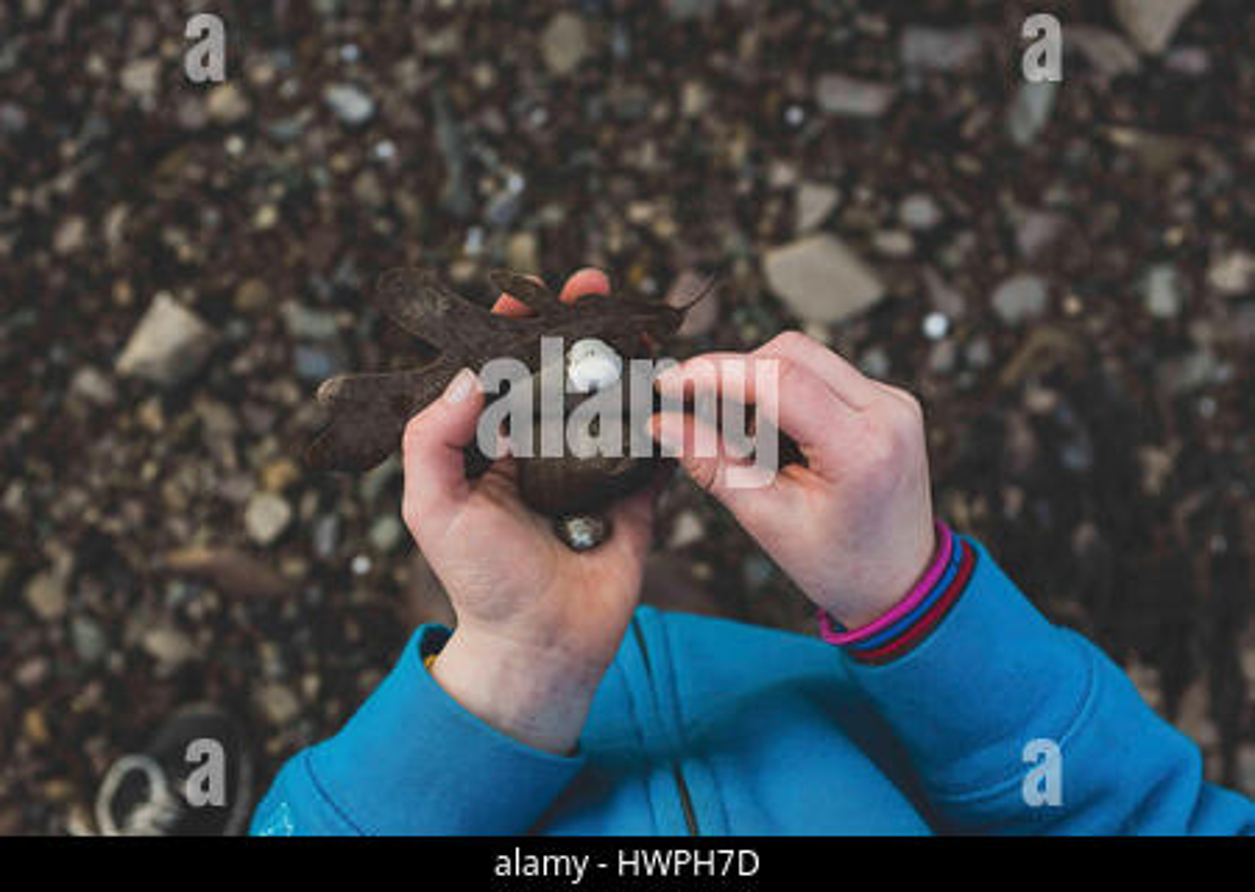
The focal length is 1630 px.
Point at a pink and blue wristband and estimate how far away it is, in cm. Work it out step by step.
Location: (910, 606)
Edge pixels: (852, 656), (974, 550)
Size in the image = √((974 - 852)² + (656 - 550)²) = 162 px
True size ≈ 5.7 cm
Distance = focal length · true size / size in the image = 1630 · 5.7 / 162 = 57.4 cm
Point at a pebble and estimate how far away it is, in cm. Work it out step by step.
Location: (821, 280)
Edge pixels: (765, 260), (882, 296)
Size in the image = √((882 - 765)² + (296 - 260)²) = 122 px
True size ≈ 6.2 cm
Distance = focal length · true size / size in the image = 1630 · 6.2 / 122 = 82.8 cm
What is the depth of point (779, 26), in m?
0.836
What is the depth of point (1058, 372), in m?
0.806
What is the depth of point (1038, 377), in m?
0.807
